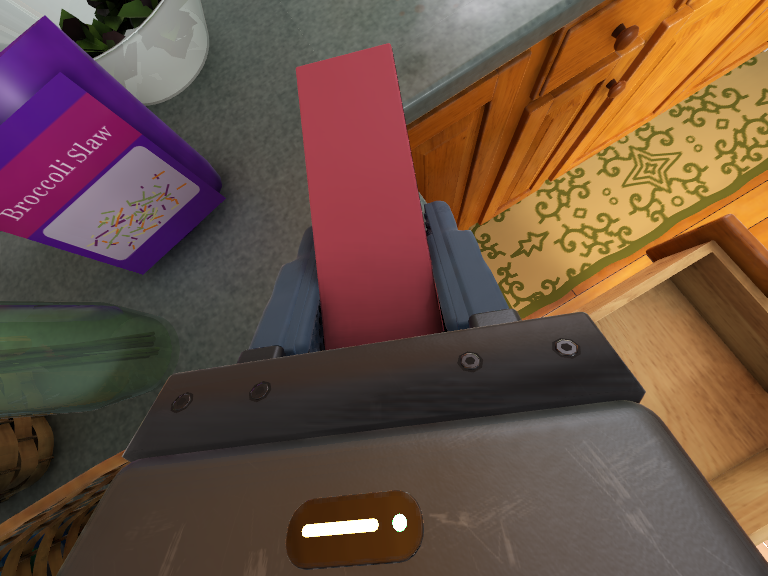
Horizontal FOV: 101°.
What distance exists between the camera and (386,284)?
0.106 metres

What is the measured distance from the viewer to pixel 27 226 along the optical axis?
0.260 metres

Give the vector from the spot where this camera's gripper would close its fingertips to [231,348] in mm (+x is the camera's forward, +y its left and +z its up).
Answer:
(198, 167, -90)

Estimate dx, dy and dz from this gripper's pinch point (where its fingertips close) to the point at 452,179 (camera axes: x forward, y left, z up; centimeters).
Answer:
(50.2, -14.3, 20.1)

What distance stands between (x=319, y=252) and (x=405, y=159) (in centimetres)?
4.5

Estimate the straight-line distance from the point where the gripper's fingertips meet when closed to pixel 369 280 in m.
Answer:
0.050

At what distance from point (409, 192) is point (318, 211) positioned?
33 millimetres

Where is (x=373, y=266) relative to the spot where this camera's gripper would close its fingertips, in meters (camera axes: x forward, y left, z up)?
(-0.044, 0.002, -0.016)

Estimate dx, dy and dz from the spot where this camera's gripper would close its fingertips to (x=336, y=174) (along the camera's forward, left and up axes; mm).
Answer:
(-36, 16, 18)

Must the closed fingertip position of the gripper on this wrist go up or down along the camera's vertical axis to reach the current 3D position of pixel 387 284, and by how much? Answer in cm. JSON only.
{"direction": "down", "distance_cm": 2.2}

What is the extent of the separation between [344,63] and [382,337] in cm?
10.8

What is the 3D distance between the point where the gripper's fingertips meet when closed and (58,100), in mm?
260

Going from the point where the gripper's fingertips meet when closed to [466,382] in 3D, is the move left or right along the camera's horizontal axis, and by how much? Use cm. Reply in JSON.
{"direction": "right", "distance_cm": 1.7}

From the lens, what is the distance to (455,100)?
430mm

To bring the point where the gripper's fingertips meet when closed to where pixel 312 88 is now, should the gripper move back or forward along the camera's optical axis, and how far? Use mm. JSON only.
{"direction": "back", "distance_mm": 27}

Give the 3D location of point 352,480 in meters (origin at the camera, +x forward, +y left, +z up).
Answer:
(0.048, 0.005, -0.029)

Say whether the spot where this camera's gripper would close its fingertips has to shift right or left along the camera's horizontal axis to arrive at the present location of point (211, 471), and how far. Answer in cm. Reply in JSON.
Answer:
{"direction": "left", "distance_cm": 2.7}

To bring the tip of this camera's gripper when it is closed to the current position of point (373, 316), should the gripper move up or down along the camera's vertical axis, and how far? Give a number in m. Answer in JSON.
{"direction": "down", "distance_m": 0.033}

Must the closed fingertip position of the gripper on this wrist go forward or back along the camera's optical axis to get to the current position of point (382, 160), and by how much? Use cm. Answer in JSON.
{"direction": "back", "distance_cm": 3.7}

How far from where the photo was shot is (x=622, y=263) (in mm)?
1172
